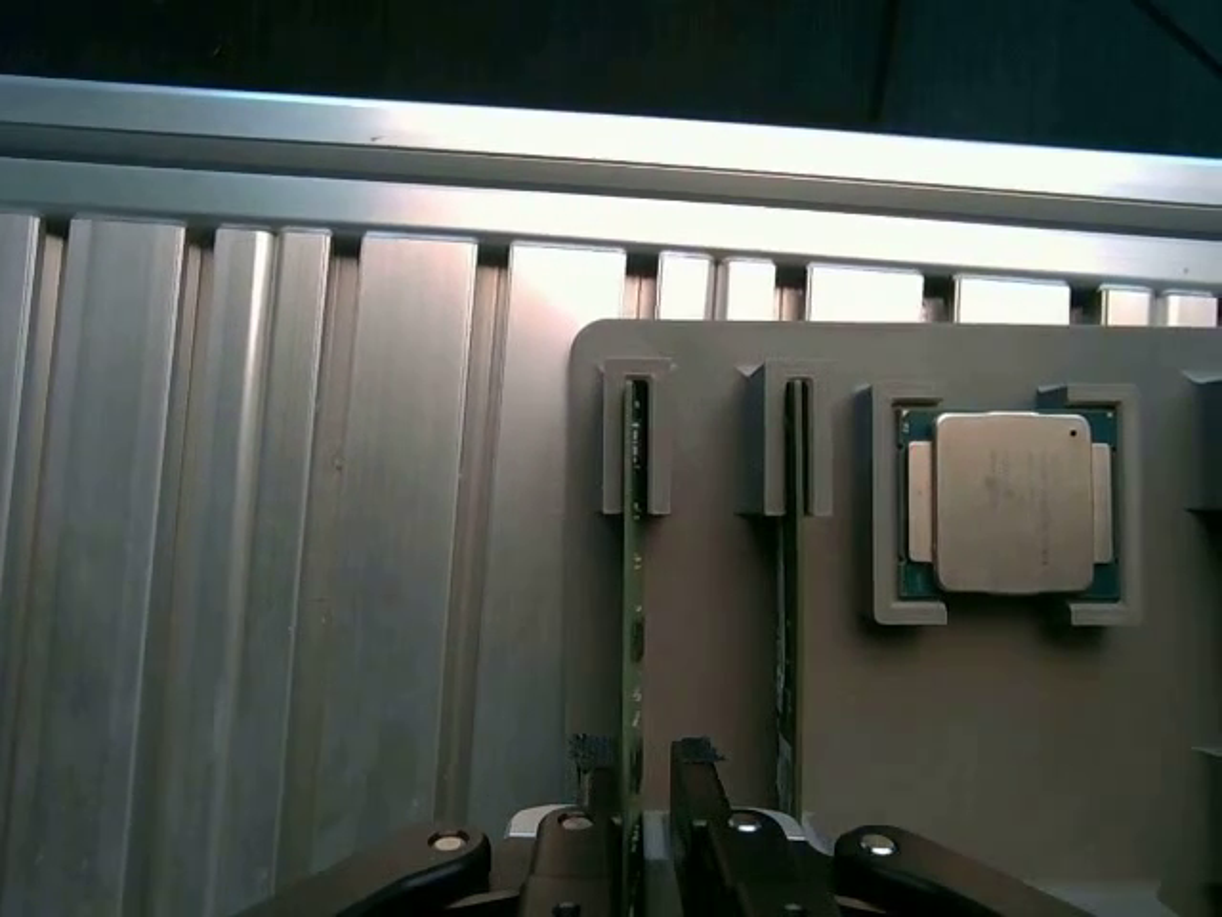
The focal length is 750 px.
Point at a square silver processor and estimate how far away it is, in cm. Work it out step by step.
Position in the image: (1012, 472)
Edges: (1014, 413), (1014, 593)
Span in the image = 593 − 413 = 180 px
True span ≈ 4.2 cm
Distance from the camera = focal length × true span / span in the image = 750 × 4.2 / 180 = 17.5 cm
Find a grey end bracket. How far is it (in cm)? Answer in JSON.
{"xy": [652, 371], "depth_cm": 17.0}
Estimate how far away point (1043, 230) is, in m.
0.203
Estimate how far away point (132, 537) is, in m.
0.197
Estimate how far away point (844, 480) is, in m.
0.190
